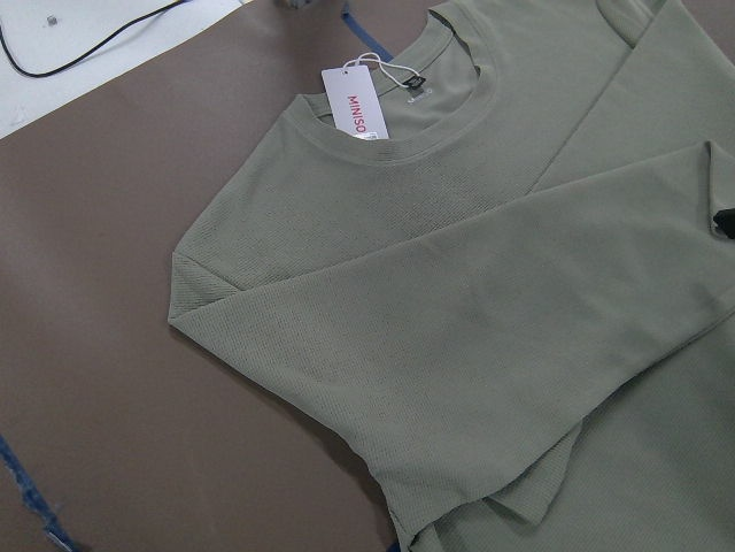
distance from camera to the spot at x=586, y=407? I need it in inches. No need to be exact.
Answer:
About 14 inches from the camera.
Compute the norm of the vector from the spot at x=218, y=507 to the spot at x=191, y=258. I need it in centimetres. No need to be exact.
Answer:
It comes to 16 centimetres.
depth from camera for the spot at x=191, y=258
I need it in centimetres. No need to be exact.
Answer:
Approximately 37 centimetres.
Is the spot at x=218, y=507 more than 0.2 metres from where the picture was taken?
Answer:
Yes
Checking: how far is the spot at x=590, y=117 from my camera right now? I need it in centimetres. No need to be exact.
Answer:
Roughly 46 centimetres.
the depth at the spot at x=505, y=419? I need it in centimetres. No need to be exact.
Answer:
Depth: 34 centimetres.
